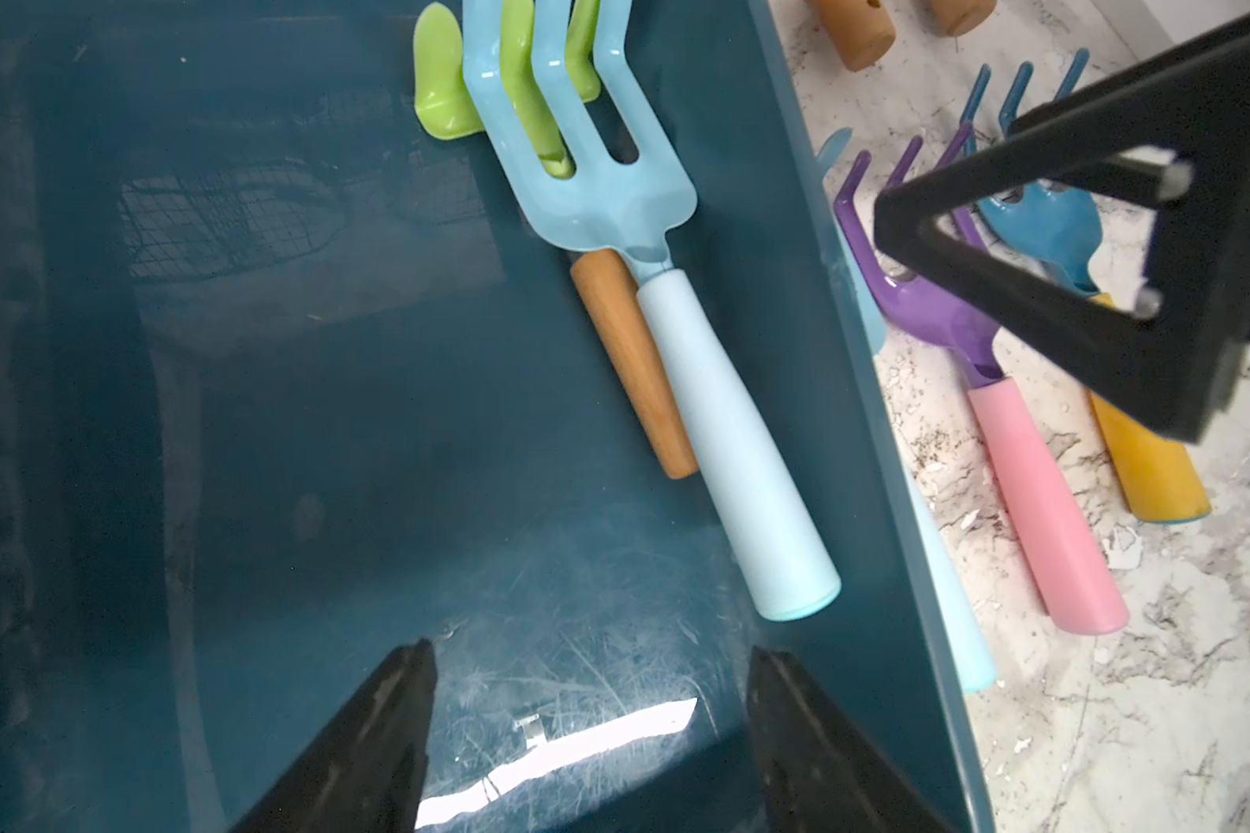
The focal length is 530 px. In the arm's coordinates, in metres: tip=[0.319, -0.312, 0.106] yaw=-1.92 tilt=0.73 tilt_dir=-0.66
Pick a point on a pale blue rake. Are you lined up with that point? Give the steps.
Pale blue rake: at (692, 361)
Spot straight below the gripper: (519, 589)
Error right in the image ~ 0.047 m
Error up in the image ~ 0.067 m
Image right, in the arm's axes = (cos(yaw), sin(yaw)) = (cos(-1.92), sin(-1.92)) = (-0.342, -0.940)
Image up, in the arm's axes = (-sin(yaw), cos(yaw)) = (0.940, -0.342)
Move = error right * image right + error up * image up = 0.047 * (-0.342, -0.940) + 0.067 * (0.940, -0.342) = (0.047, -0.067) m
Goal = tip + move = (0.319, -0.312) + (0.047, -0.067) = (0.366, -0.379) m
Distance to move = sqrt(0.047**2 + (-0.067)**2) = 0.082 m
Lined up (within 0.02 m)? 0.082 >= 0.02, so no
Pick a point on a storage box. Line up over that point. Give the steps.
Storage box: at (235, 377)
Spot straight below the gripper: (519, 589)
Error right in the image ~ -0.091 m
Error up in the image ~ 0.064 m
Image right, in the arm's axes = (cos(yaw), sin(yaw)) = (cos(-1.92), sin(-1.92)) = (-0.342, -0.940)
Image up, in the arm's axes = (-sin(yaw), cos(yaw)) = (0.940, -0.342)
Move = error right * image right + error up * image up = -0.091 * (-0.342, -0.940) + 0.064 * (0.940, -0.342) = (0.091, 0.064) m
Goal = tip + move = (0.319, -0.312) + (0.091, 0.064) = (0.410, -0.248) m
Distance to move = sqrt(0.091**2 + 0.064**2) = 0.111 m
Lined up before moving (within 0.02 m)? 0.111 >= 0.02, so no
